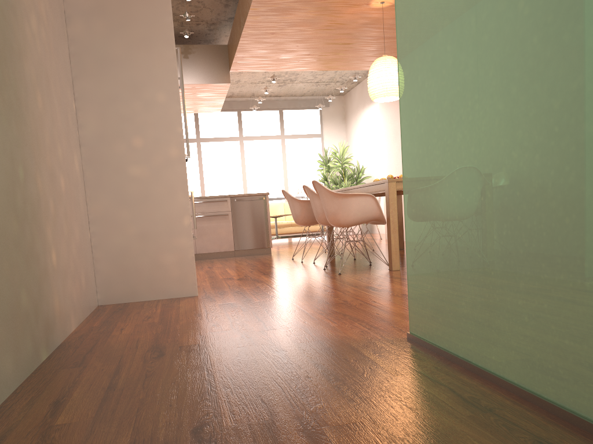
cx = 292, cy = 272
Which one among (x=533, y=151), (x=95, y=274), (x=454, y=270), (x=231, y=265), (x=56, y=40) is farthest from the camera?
(x=231, y=265)

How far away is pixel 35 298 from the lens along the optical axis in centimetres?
221

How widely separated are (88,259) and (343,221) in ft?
7.19

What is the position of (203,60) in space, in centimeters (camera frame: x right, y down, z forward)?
(-135, -319, 774)

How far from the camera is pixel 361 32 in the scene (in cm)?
647

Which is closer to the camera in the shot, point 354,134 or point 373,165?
point 373,165

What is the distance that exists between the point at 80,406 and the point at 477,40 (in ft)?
5.50

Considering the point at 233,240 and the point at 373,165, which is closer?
the point at 233,240

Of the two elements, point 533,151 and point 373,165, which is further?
point 373,165

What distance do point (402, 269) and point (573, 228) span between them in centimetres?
344

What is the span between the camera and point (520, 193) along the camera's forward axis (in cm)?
140

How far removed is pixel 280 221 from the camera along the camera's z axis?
10828 millimetres

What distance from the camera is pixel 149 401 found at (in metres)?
1.65

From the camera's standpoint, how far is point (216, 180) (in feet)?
40.2

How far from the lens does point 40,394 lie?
179 centimetres

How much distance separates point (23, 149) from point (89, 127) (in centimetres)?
145

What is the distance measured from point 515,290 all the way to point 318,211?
3947mm

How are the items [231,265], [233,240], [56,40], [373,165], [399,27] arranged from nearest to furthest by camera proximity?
[399,27]
[56,40]
[231,265]
[233,240]
[373,165]

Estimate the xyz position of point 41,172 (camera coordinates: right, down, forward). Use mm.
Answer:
(-1235, -487, 2511)

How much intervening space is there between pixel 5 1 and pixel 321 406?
215 cm

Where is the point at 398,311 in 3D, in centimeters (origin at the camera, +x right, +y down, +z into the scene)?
(57, 22, 279)

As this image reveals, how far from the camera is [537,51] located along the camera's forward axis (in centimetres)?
128

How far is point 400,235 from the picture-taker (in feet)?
21.9
